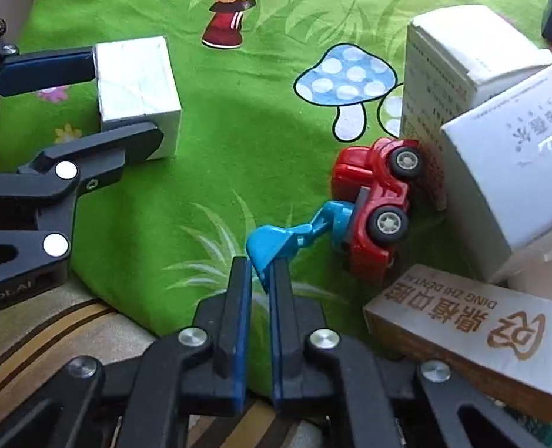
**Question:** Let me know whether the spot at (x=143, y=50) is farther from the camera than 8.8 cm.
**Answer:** Yes.

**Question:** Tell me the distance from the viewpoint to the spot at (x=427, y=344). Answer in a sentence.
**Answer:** The distance from the camera to the spot at (x=427, y=344) is 10.1 cm.

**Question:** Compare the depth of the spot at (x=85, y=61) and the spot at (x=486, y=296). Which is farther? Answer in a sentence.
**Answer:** In terms of distance to the camera, between the spot at (x=85, y=61) and the spot at (x=486, y=296) the larger belongs to the spot at (x=85, y=61).

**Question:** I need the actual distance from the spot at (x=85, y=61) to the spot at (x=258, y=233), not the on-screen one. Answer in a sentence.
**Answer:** The Euclidean distance from the spot at (x=85, y=61) to the spot at (x=258, y=233) measures 11.1 cm.

